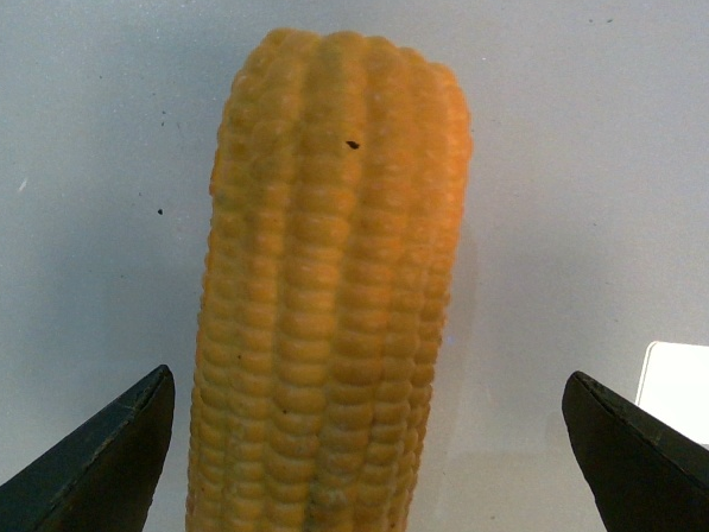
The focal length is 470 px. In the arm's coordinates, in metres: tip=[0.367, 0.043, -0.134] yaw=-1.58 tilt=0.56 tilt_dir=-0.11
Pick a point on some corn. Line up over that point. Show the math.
Corn: pixel (337, 182)
Going straight down, the gripper lands at: (366, 385)
Offset right in the picture ≈ -0.009 m
Offset up in the picture ≈ 0.037 m
Picture right, in the arm's axes = (cos(yaw), sin(yaw)) = (cos(-1.58), sin(-1.58)) = (-0.009, -1.000)
Picture up, in the arm's axes = (-sin(yaw), cos(yaw)) = (1.000, -0.009)
Move = offset right * picture right + offset up * picture up = -0.009 * (-0.009, -1.000) + 0.037 * (1.000, -0.009) = (0.037, 0.009) m
New position = tip + move = (0.367, 0.043) + (0.037, 0.009) = (0.404, 0.052) m
Length of the move = sqrt(0.037^2 + 0.009^2) = 0.038 m
Lined up to begin with (within 0.02 m)? 0.038 >= 0.02, so no
